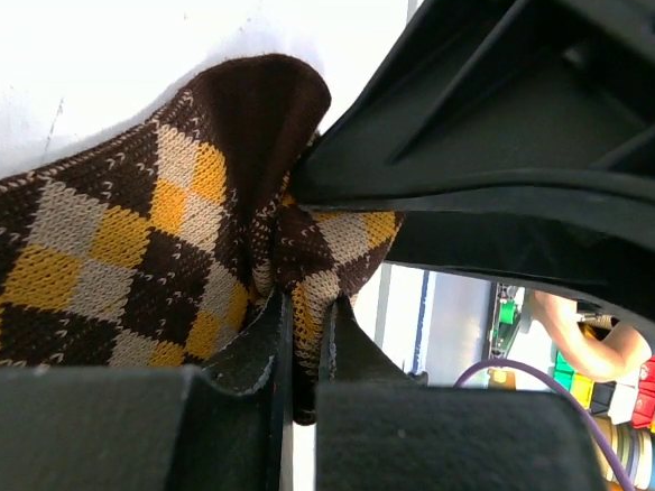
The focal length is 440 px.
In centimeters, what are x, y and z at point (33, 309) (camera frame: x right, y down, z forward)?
(-5.7, 1.2, 8.5)

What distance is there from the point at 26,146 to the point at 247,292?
7.2 centimetres

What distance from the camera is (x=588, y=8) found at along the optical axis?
74mm

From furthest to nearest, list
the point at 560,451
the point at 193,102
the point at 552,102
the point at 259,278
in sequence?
the point at 259,278
the point at 193,102
the point at 552,102
the point at 560,451

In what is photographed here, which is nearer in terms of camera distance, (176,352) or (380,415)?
(380,415)

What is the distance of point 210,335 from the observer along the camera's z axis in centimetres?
12.8

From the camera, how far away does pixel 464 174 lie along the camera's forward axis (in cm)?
9.2

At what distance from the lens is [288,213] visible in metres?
0.130

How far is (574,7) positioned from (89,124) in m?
0.100

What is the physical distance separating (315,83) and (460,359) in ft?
1.472

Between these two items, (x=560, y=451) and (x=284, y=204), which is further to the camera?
(x=284, y=204)

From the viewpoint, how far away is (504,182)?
83 mm

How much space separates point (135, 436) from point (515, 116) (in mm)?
92

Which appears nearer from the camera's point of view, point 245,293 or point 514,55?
point 514,55

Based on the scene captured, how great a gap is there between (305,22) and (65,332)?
0.434 ft

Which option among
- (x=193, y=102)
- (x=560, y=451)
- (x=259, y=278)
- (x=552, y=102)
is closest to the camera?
(x=560, y=451)

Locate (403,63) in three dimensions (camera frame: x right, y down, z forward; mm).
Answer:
(20, -48, 115)

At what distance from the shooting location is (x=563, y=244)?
0.428 feet

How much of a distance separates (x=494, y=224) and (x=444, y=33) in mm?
63

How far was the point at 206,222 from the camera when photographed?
0.397 feet

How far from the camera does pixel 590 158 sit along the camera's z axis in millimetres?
81

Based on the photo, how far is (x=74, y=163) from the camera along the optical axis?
9.0 cm

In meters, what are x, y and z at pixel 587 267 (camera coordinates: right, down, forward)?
(0.075, 0.006, 0.125)
